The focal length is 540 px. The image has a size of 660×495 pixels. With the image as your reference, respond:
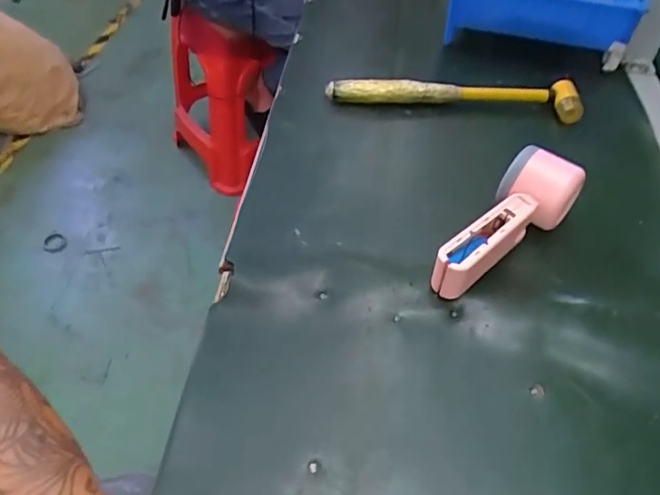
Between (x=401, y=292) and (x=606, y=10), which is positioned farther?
(x=606, y=10)

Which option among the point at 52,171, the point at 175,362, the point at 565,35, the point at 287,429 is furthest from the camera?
the point at 52,171

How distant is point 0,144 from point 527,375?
1.551 meters

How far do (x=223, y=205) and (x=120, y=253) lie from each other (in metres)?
0.275

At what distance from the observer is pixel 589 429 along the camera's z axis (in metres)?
0.365

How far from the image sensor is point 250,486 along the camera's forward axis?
339 mm

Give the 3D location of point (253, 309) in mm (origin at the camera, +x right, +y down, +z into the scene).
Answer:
(-57, 46, 406)

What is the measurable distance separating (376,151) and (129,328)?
87.2cm

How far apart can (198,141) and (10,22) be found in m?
0.680

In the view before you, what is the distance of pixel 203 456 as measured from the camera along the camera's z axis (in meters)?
0.353

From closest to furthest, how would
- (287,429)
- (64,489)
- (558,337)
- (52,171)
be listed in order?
(64,489), (287,429), (558,337), (52,171)

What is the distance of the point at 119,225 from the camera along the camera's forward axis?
1.350 metres

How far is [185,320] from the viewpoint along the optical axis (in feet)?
3.963

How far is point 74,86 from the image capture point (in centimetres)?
157.1

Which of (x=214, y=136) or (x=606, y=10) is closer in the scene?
(x=606, y=10)

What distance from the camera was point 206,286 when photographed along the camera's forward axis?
48.47 inches

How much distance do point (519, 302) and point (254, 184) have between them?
0.245m

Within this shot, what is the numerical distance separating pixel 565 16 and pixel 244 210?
16.41 inches

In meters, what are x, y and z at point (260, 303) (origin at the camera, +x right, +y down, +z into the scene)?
(-0.052, 0.042, 0.412)

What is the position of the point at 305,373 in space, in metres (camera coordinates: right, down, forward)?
(-0.017, 0.088, 0.380)

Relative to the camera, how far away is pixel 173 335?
119.3 centimetres

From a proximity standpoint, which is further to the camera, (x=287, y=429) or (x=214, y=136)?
(x=214, y=136)

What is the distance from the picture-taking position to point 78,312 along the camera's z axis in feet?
4.120
